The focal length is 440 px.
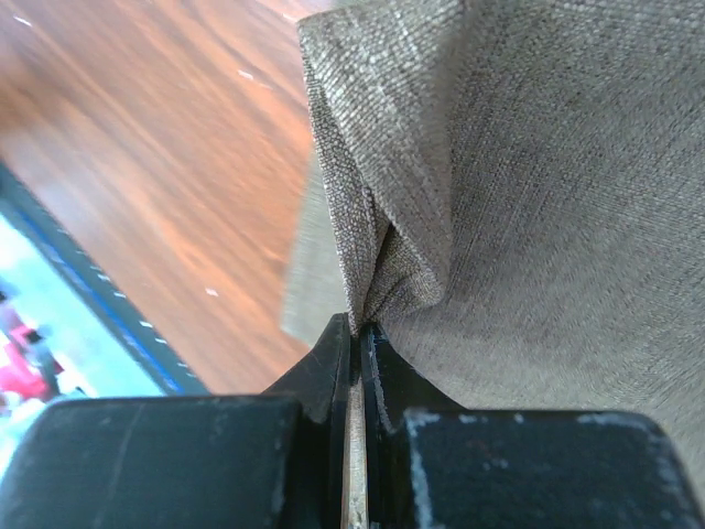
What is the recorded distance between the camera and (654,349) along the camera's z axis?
0.140m

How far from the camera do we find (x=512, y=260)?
144 mm

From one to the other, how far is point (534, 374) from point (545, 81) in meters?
0.108

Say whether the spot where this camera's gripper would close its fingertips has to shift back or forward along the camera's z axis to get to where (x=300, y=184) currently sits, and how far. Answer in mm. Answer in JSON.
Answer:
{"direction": "forward", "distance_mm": 55}

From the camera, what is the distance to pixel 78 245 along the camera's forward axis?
1.465 feet

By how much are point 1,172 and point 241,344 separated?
37.1 centimetres

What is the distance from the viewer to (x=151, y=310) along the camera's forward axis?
416mm

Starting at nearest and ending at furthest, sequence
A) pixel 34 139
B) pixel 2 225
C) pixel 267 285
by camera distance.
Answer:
1. pixel 267 285
2. pixel 34 139
3. pixel 2 225

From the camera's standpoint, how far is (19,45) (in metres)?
0.298

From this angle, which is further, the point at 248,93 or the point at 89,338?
the point at 89,338

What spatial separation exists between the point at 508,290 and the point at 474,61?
0.076 metres

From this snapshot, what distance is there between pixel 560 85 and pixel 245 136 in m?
0.147

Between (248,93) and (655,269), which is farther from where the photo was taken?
(248,93)

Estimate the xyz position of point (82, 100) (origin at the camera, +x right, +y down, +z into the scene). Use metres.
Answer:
(-0.186, -0.114, 0.286)

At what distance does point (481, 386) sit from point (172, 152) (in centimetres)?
21.3

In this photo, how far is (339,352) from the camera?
0.352ft

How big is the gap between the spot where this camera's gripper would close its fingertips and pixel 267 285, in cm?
13.2

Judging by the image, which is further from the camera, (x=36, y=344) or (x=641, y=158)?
(x=36, y=344)

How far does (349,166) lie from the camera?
10.5cm

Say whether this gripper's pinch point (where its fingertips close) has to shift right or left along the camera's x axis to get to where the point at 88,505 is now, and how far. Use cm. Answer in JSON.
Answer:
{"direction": "left", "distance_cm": 1.7}

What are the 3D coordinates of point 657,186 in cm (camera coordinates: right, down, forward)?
(7.9, -2.3, 11.4)

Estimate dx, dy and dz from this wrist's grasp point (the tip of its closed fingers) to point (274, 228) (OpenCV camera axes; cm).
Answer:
(-4.5, -4.1, 8.4)

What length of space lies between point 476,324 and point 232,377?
0.279 meters

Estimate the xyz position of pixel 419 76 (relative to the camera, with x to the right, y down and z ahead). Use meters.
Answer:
(0.012, -0.041, 0.092)

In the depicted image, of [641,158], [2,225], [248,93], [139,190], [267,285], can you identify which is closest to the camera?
[641,158]

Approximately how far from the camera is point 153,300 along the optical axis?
0.400 m

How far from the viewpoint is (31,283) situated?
64.9 cm
